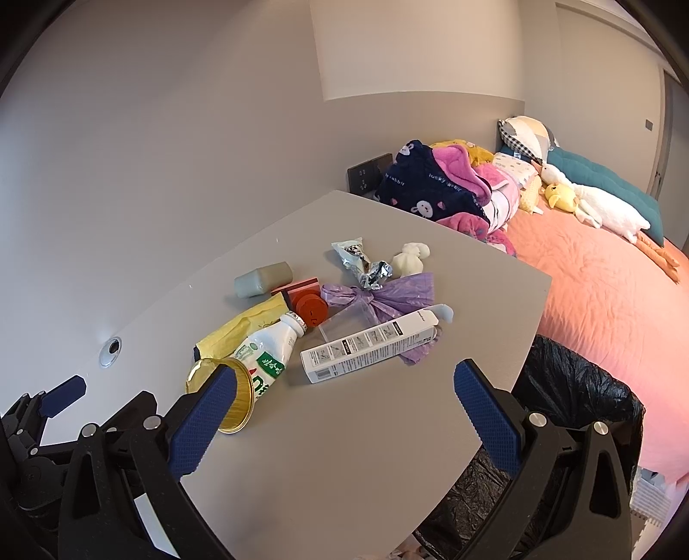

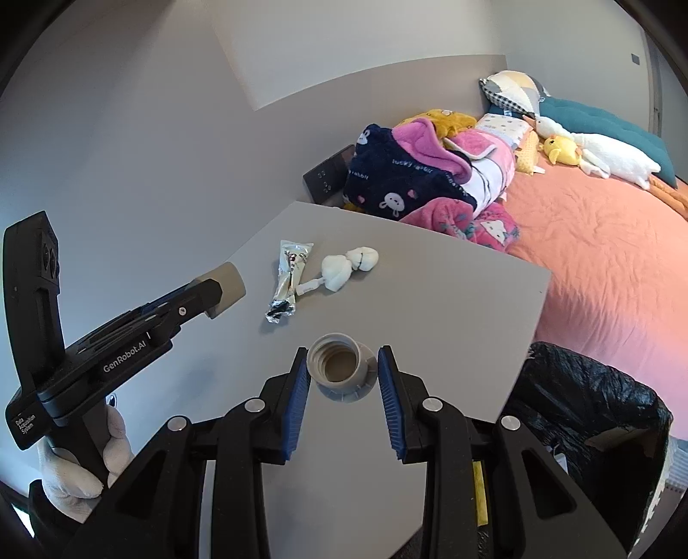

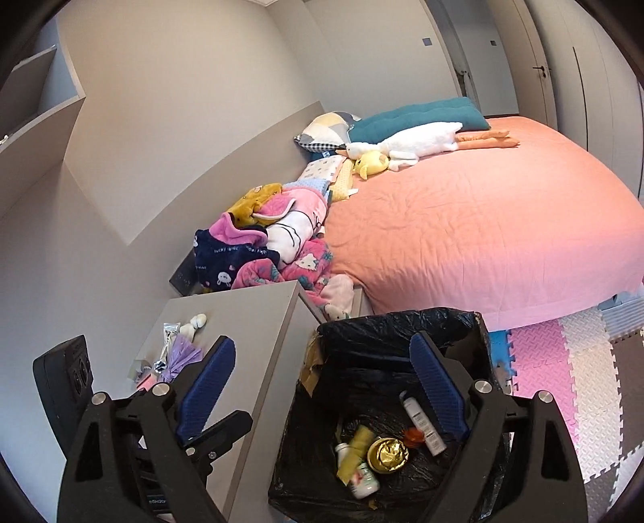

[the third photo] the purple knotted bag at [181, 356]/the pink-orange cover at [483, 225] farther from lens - The pink-orange cover
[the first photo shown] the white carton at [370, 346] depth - 259 millimeters
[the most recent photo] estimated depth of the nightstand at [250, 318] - 442 millimeters
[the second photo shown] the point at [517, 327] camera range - 224 millimeters
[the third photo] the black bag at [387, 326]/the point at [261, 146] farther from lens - The point at [261, 146]
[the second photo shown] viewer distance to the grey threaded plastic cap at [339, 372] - 118 millimeters
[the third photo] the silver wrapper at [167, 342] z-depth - 474 millimeters
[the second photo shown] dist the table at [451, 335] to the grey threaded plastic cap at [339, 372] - 168 millimeters
